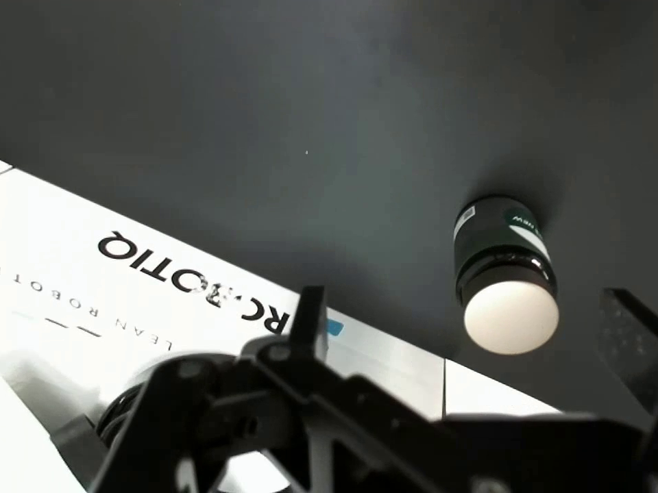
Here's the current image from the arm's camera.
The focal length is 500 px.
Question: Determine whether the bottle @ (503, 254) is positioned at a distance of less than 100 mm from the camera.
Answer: No

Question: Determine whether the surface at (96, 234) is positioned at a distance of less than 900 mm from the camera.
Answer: Yes

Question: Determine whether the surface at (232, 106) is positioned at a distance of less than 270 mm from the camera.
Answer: No

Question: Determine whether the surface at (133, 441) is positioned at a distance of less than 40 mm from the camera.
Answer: No

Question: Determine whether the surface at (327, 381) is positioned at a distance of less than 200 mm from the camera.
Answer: Yes

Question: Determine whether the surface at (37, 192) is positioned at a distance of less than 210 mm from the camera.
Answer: No

